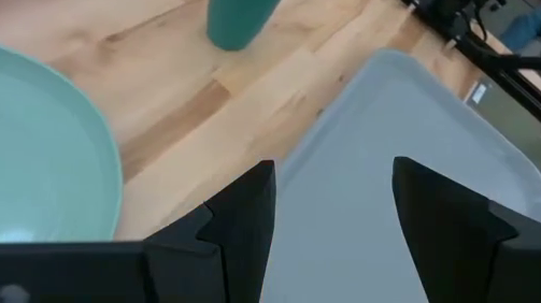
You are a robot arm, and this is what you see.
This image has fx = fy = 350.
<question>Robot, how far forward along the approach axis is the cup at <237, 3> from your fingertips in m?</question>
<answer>0.278 m</answer>
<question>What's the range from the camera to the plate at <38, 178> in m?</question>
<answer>0.261 m</answer>
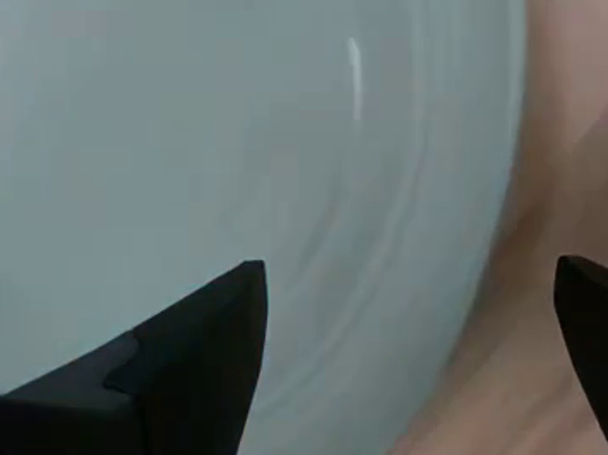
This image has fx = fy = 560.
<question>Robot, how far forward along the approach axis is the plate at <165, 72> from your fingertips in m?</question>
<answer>0.057 m</answer>
